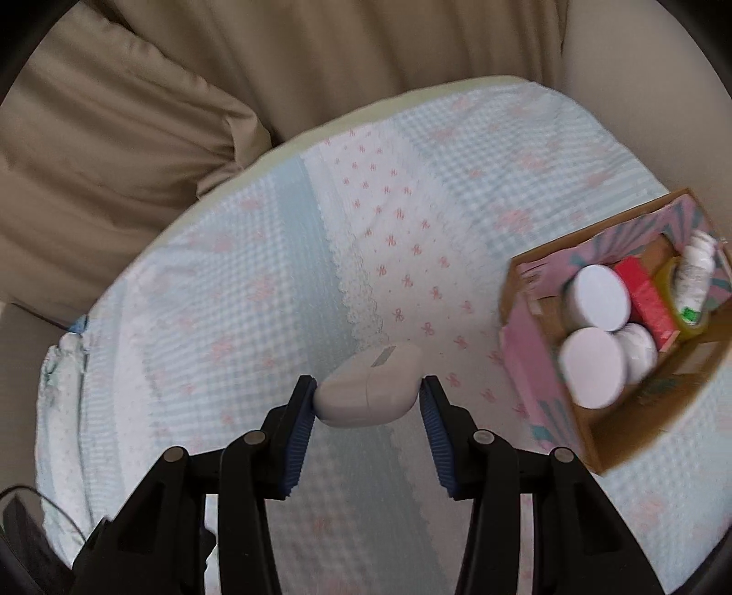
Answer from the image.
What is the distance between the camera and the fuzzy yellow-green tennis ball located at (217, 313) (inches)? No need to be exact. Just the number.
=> not in this picture
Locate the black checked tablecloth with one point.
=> not visible
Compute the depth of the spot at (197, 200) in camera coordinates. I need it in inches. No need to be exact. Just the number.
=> 26
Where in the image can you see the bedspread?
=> (256, 284)
